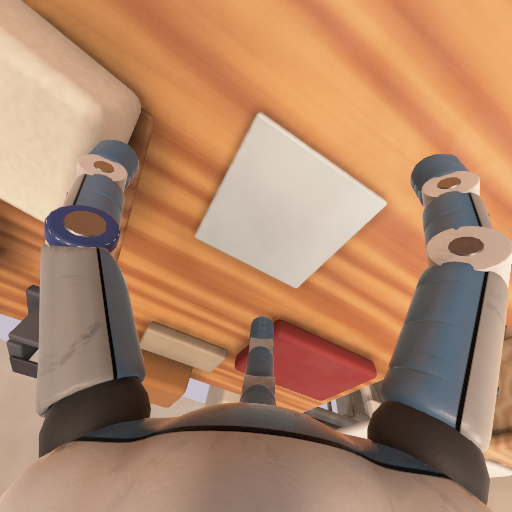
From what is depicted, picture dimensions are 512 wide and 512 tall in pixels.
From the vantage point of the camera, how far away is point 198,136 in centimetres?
18.6

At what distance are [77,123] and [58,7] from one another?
0.289 feet

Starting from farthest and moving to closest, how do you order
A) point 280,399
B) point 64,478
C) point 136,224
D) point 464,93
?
point 280,399
point 136,224
point 464,93
point 64,478

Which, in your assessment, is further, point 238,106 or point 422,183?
point 238,106

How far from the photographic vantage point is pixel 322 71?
0.154 m

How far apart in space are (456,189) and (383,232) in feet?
0.501

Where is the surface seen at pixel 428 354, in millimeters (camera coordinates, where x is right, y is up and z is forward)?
(36, -21, 49)

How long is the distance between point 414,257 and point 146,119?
0.273 meters

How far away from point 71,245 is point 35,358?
3217mm

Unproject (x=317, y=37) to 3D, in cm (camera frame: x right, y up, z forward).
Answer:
(3.8, 13.4, 14.4)

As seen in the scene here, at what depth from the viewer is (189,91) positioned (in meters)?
0.168

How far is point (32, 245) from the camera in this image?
274mm

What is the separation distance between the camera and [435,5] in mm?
132

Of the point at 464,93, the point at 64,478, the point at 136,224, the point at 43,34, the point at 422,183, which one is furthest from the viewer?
the point at 136,224

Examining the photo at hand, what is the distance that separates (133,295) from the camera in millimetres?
319

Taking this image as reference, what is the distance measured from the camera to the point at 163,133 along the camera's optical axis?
187 mm

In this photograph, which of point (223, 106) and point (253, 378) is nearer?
point (253, 378)

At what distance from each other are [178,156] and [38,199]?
0.336 ft

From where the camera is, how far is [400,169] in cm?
18.7

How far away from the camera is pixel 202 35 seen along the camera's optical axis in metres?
0.148

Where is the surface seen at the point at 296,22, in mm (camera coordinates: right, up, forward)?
(24, 141, 141)

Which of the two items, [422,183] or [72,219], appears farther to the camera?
[422,183]

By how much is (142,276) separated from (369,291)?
0.907ft
